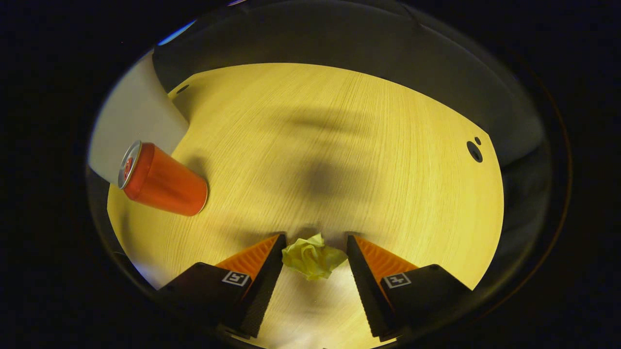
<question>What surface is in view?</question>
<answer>A light wooden tabletop.</answer>
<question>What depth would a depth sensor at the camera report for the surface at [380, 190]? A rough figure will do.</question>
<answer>17 cm</answer>
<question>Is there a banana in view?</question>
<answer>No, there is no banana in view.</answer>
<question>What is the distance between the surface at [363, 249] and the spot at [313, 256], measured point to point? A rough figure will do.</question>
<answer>4 cm</answer>
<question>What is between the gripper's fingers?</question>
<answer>A small, crumpled yellow-green object is between the fingers.</answer>
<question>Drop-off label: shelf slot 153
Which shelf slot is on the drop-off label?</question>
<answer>The label says shelf slot 153.</answer>
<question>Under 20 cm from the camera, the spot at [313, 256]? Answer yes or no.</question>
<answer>yes</answer>
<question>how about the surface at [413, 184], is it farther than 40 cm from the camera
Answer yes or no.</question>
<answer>no</answer>
